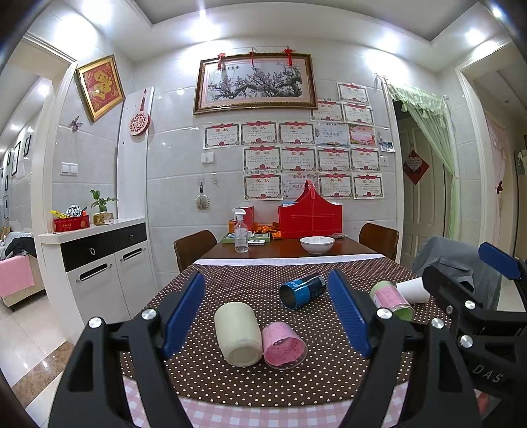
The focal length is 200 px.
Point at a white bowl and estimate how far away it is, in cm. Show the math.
Location: (313, 244)
Opposite edges: (301, 245), (332, 245)
Size in the image = 332 - 301 = 31 px
Actual size ≈ 14.8 cm
Depth = focal length · actual size / size in the image = 200 · 14.8 / 31 = 95.5 cm
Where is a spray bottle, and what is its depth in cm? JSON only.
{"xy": [240, 229], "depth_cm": 101.4}
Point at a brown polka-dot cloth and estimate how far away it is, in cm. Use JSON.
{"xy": [332, 372], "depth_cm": 23.9}
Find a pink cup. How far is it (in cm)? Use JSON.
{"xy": [284, 350], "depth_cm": 27.0}
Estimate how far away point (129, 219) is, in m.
1.376
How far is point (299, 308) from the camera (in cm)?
45.7
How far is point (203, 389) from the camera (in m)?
0.207
